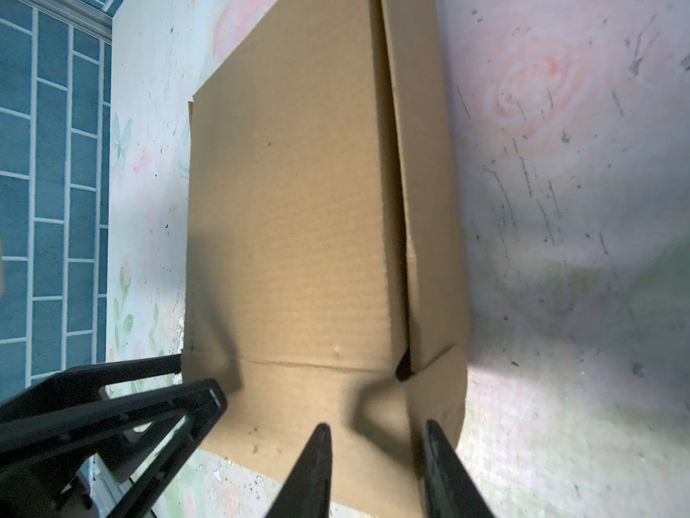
Operator: quick check: point (33,15) or point (424,321) closer to cam?
Robot: Point (424,321)
Operator: Quick one: depth of point (201,93)? In inches, please.
Robot: About 7.6 inches
Operator: For the log: distance between point (255,163) and point (393,142)? In inches, please.
Robot: About 2.9 inches
Operator: Point (502,129) to point (393,294), how far? In inches, please.
Robot: About 3.8 inches
Operator: How far into the scene is point (502,129), counting from the camera? In inches, please.
Robot: About 5.2 inches
